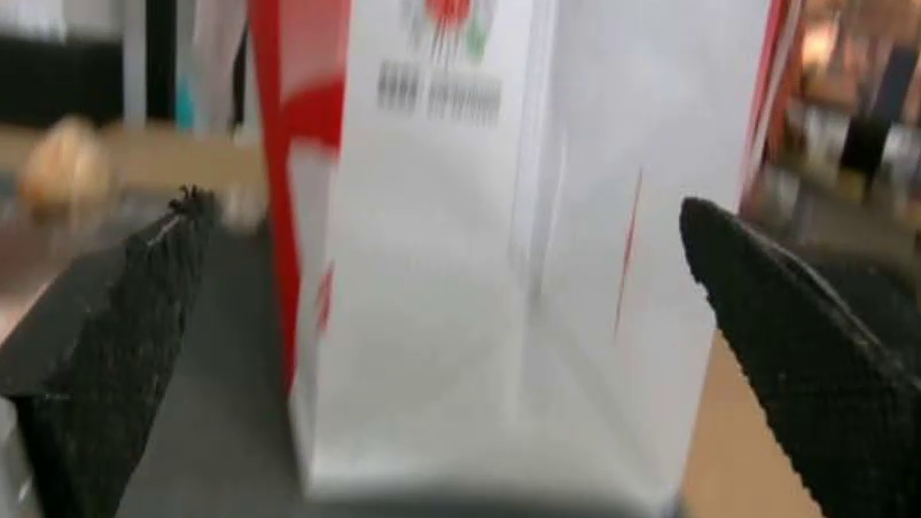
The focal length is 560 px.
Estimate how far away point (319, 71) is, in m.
0.278
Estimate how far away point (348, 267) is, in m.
0.285
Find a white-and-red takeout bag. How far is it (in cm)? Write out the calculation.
Pixel: (529, 175)
Edge pixels: (266, 162), (751, 162)
Size in pixels = 751 - 266 = 485 px
Real size ≈ 25.3 cm
Distance = focal length · real size / size in pixels = 560 · 25.3 / 485 = 29.2 cm
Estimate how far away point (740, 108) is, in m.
0.270
